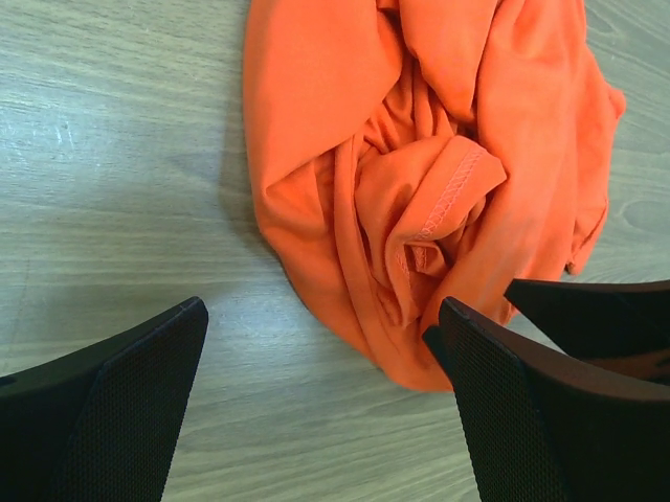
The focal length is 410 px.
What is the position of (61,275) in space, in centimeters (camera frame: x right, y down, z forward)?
(-11.4, 0.8, 16.7)

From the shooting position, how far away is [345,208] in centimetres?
19.1

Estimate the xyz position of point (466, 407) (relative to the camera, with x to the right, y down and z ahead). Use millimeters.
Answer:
(38, 45, 121)

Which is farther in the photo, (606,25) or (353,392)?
(606,25)

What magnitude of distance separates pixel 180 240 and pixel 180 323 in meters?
0.07

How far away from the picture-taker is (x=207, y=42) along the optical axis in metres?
0.18

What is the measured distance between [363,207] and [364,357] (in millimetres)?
101

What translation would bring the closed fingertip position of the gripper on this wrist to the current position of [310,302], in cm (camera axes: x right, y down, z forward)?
(-0.8, 0.6, 6.9)

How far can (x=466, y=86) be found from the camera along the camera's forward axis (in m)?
0.20

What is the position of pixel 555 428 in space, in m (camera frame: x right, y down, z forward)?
(0.038, 0.030, 0.071)

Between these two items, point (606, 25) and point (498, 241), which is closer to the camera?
point (498, 241)

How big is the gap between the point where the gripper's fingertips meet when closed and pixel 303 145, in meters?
0.07

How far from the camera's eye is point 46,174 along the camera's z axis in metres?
0.16

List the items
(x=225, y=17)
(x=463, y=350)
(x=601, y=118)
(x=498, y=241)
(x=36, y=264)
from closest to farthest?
(x=463, y=350) < (x=36, y=264) < (x=225, y=17) < (x=498, y=241) < (x=601, y=118)

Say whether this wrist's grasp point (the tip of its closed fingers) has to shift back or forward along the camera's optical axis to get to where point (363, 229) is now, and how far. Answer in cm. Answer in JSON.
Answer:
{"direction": "forward", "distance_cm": 5.3}

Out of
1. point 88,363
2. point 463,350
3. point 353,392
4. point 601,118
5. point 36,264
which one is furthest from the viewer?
point 601,118

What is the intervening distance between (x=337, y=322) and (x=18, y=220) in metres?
0.15

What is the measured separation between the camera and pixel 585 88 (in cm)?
29.2

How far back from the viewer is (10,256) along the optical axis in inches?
6.22

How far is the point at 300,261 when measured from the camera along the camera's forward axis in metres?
0.20

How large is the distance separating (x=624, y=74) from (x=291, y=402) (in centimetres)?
36.6

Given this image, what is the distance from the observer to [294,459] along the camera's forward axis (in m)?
0.23

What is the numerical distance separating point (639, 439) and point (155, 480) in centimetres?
11.1

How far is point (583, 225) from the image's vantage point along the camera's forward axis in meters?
0.32

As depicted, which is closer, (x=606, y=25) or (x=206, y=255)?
(x=206, y=255)

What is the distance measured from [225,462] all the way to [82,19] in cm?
21.3

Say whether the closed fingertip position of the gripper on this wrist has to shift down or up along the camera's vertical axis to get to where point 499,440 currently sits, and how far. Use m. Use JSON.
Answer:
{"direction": "down", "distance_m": 0.025}
